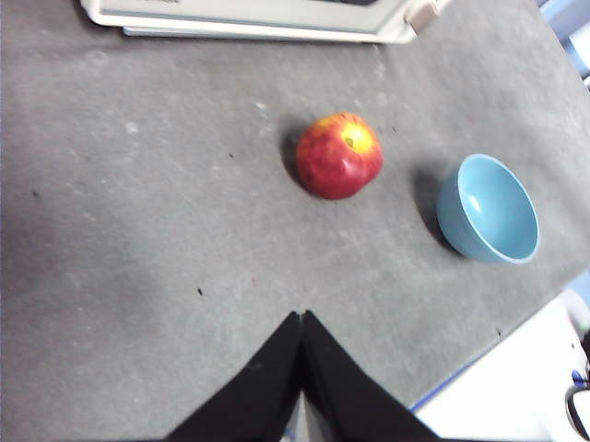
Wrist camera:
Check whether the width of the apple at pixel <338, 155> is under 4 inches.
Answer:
Yes
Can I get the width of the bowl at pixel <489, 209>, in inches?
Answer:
Roughly 4.6 inches
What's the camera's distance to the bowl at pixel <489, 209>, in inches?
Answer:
Roughly 19.5 inches
